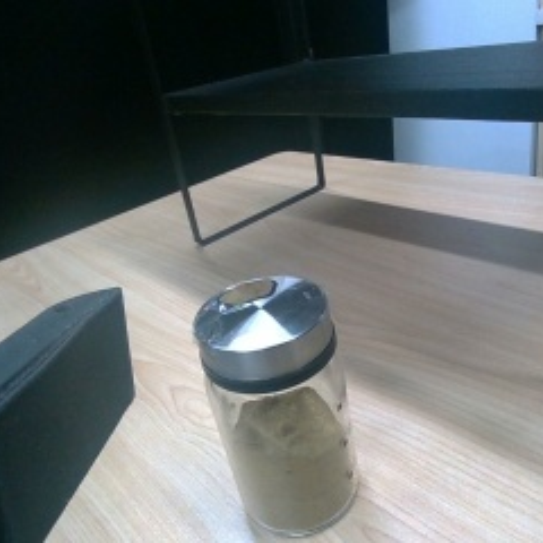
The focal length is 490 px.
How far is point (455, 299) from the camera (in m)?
0.46
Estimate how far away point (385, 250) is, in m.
0.58
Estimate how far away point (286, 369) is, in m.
0.22
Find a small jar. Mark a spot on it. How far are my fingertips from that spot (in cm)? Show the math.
Where the fingertips would meet: pixel (359, 299), depth: about 11.2 cm
Small jar: pixel (279, 408), depth: about 22.6 cm
Ahead = object depth - fingertip depth = 22.6 - 11.2 = 11.4 cm
Right of the fingertips: about -2.8 cm
Down from the fingertips: about 5.7 cm
Straight-line distance = sqrt(ahead^2 + right^2 + down^2) = sqrt(11.4^2 + (-2.8)^2 + 5.7^2) = 13.0 cm
